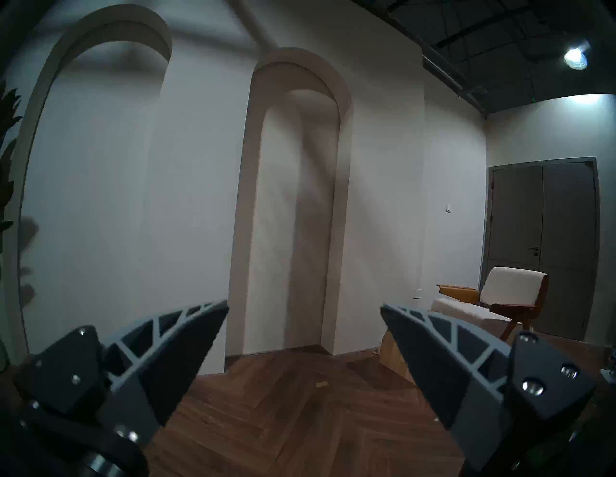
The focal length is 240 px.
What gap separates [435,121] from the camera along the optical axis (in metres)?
2.586

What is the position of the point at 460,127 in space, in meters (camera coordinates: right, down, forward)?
(2.115, -1.511, 2.871)

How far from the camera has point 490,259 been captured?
3.103m

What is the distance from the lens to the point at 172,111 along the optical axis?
1162 mm

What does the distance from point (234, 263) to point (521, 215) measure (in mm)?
3674

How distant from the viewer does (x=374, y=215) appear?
1.857 m

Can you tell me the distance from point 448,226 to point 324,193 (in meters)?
1.845

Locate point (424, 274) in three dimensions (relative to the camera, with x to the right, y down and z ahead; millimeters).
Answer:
(1341, 405, 2546)

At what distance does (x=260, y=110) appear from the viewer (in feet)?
5.207

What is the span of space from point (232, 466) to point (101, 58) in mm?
2234

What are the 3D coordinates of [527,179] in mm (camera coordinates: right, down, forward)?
(3064, -818, 2712)

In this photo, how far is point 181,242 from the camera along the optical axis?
4.021ft

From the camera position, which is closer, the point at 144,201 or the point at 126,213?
the point at 144,201

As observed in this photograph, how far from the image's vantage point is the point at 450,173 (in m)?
2.744

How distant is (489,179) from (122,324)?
4555 mm

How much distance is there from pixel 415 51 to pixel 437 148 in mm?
1097

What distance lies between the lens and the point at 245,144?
1.552m

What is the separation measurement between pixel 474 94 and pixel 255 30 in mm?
3407

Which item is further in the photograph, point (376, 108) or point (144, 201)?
point (376, 108)

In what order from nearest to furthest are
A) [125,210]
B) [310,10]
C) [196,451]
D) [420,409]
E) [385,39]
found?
[196,451] → [420,409] → [125,210] → [310,10] → [385,39]

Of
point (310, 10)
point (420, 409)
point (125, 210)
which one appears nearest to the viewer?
point (420, 409)

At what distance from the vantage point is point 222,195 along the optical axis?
131.3cm

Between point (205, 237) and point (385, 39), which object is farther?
point (385, 39)
